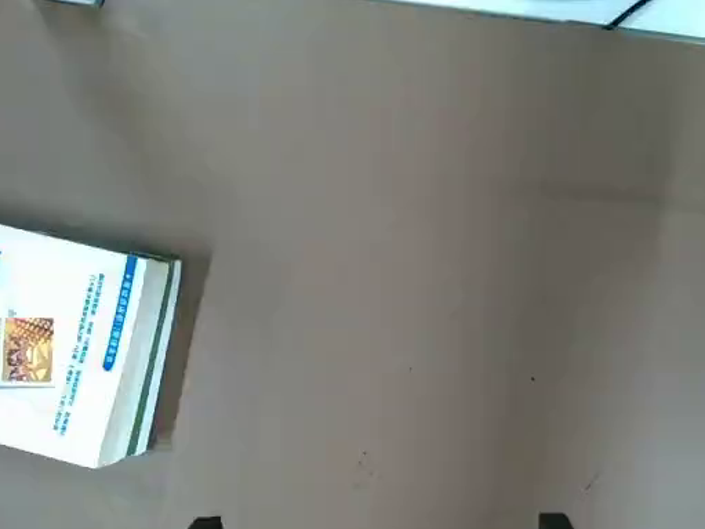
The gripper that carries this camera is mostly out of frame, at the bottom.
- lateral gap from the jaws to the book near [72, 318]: Left by 26.1 centimetres
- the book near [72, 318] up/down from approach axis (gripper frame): Up by 3.4 centimetres
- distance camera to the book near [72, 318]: 41.4 centimetres
